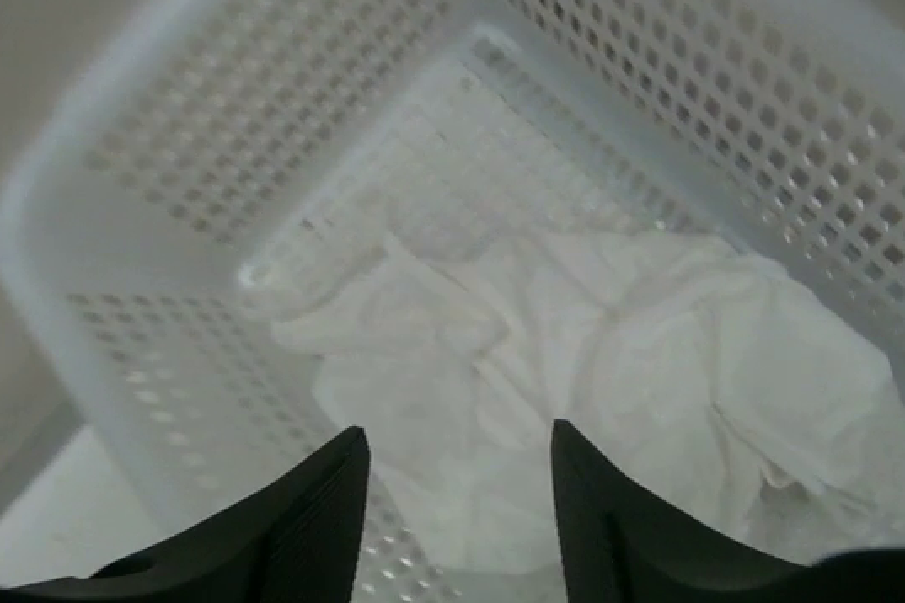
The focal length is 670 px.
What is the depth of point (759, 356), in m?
0.27
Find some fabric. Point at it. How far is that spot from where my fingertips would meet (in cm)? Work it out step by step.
Where the fingertips would meet: at (457, 439), depth ≈ 14.9 cm
Fabric: at (700, 364), depth ≈ 27.4 cm
Ahead = object depth − fingertip depth = 27.4 − 14.9 = 12.5 cm
Right of the fingertips ≈ 9.6 cm
Down from the fingertips ≈ -1.4 cm
Straight-line distance = √(ahead² + right² + down²) = √(12.5² + 9.6² + (-1.4)²) = 15.8 cm
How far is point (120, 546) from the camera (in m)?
0.35
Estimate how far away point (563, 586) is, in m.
0.28
